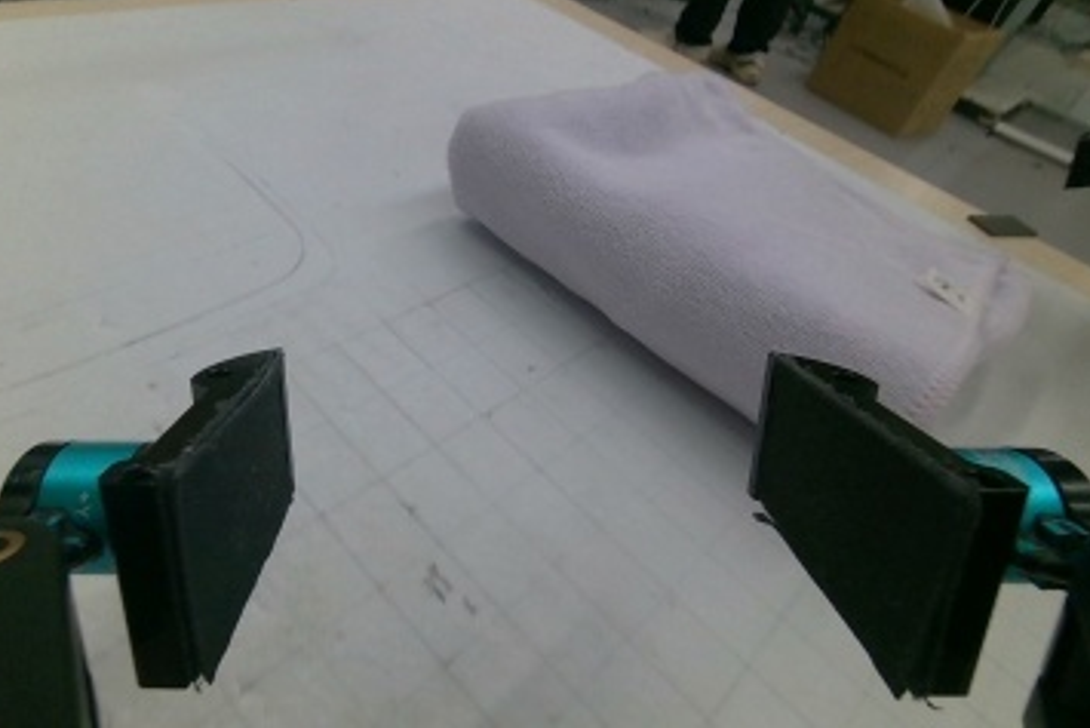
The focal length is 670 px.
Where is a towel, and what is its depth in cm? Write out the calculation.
Location: (729, 234)
Edge pixels: (498, 103), (962, 386)
Size in pixels = √((962 − 498)² + (386 − 103)²) = 543 px
Physical size ≈ 17.2 cm
Depth = focal length × physical size / size in pixels = 670 × 17.2 / 543 = 21.2 cm
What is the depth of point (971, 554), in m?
0.064
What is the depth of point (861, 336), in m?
0.186
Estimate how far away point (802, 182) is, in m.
0.305
